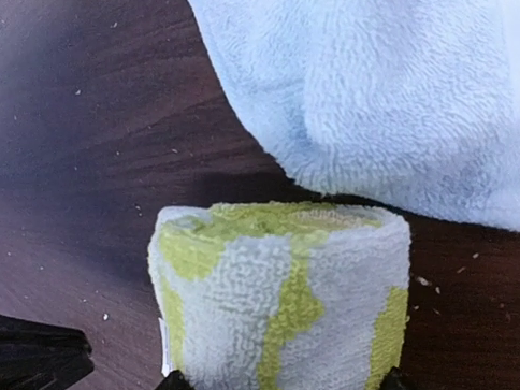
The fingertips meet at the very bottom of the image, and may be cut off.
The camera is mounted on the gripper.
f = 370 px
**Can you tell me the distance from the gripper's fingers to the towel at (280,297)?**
The distance separating the towel at (280,297) from the fingertips is 4.6 centimetres.

